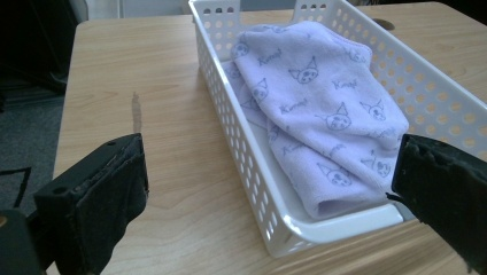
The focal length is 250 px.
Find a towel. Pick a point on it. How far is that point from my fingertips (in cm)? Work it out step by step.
Where the fingertips would meet: at (265, 142), depth ≈ 11.2 cm
Towel: at (330, 110), depth ≈ 21.4 cm
Ahead = object depth - fingertip depth = 21.4 - 11.2 = 10.2 cm
Right of the fingertips ≈ 6.5 cm
Down from the fingertips ≈ -2.5 cm
Total distance = √(ahead² + right² + down²) = √(10.2² + 6.5² + (-2.5)²) = 12.4 cm
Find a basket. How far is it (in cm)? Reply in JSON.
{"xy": [443, 111], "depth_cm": 23.5}
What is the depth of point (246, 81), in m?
0.249
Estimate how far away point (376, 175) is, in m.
0.194
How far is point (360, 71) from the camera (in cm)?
23.1
